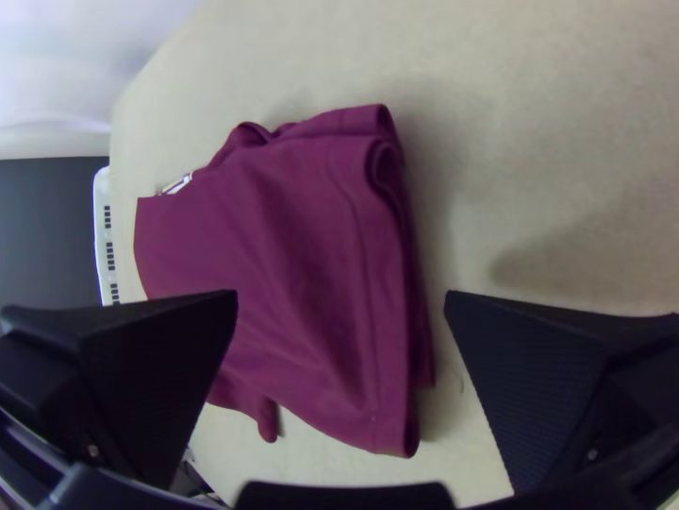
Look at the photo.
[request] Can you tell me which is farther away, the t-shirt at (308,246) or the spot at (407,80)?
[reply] the t-shirt at (308,246)
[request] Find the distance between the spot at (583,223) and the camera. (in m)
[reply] 0.092 m
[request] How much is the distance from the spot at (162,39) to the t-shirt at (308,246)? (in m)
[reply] 0.533 m
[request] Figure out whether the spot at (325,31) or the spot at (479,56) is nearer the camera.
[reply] the spot at (479,56)
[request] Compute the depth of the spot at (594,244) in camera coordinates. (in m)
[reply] 0.091 m
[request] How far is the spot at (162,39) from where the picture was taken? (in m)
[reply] 0.410 m
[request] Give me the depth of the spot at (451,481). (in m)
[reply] 0.145 m
